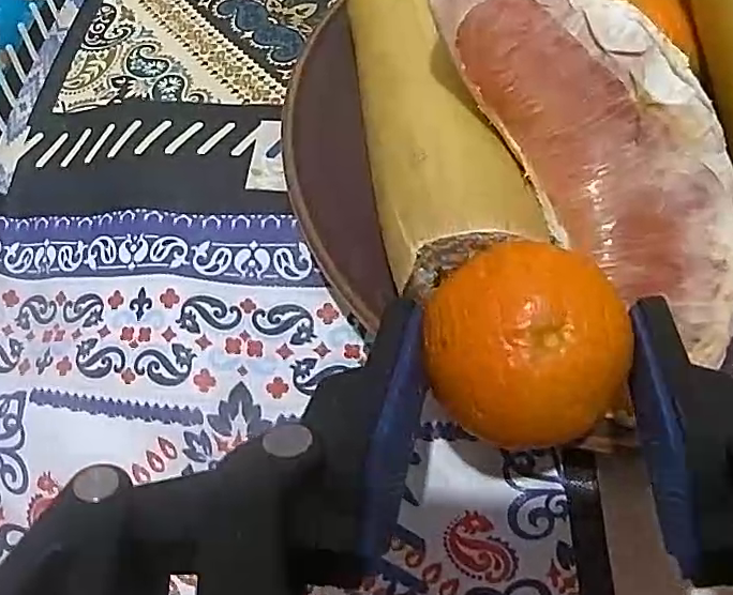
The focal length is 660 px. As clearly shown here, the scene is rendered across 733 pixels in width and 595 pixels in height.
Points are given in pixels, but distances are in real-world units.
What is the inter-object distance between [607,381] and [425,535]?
60mm

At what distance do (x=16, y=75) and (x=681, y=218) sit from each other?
0.21m

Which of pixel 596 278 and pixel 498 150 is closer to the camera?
pixel 596 278

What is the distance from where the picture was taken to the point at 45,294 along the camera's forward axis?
168 mm

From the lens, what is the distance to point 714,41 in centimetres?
13.0

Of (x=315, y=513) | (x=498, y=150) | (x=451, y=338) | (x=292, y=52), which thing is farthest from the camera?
(x=292, y=52)

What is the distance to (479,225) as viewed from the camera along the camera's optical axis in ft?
0.39

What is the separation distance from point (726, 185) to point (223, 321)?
0.12 m

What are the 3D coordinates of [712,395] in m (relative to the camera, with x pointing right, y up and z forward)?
(0.048, -0.016, 0.085)

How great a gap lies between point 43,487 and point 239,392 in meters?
0.06

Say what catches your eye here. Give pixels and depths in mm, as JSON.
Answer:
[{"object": "mandarin", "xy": [527, 341], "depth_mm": 102}]

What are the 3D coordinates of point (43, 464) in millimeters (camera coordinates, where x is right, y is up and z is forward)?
(-84, -46, 151)

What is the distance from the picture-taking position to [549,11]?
0.378 feet

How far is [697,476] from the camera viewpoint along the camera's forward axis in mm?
73

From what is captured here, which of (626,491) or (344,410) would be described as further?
(626,491)

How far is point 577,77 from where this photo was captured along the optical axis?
0.388 feet

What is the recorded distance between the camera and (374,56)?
0.15 metres

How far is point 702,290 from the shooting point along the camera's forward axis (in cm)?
12.4
